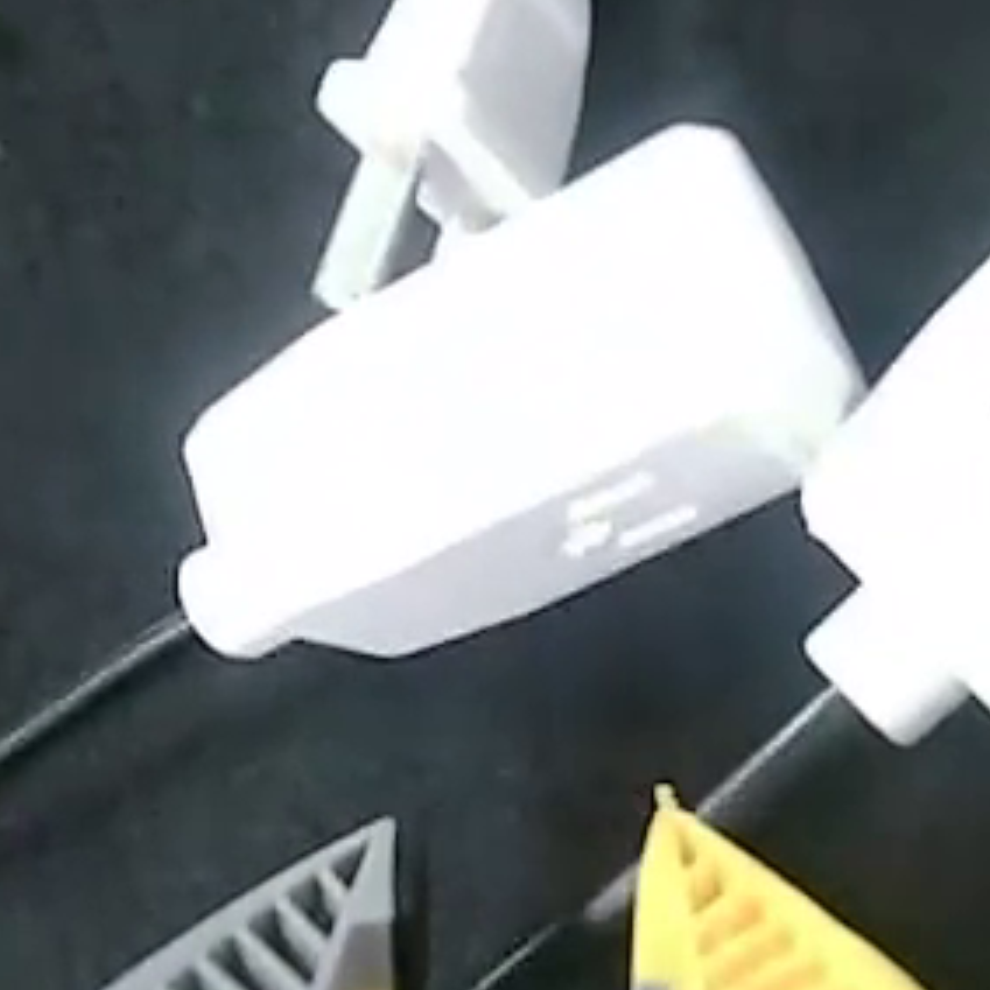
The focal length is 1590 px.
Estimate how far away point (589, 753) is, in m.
0.140
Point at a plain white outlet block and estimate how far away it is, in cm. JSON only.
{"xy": [515, 449], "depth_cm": 11.7}
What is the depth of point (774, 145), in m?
0.138
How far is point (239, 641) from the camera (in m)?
0.131
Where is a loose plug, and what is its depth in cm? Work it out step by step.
Location: (463, 64)
Endpoints: (377, 36), (587, 76)
Size in pixels = √((587 − 377)² + (76 − 36)²) = 214 px
True size ≈ 1.9 cm
Depth = focal length × true size / size in pixels = 1590 × 1.9 / 214 = 14.1 cm
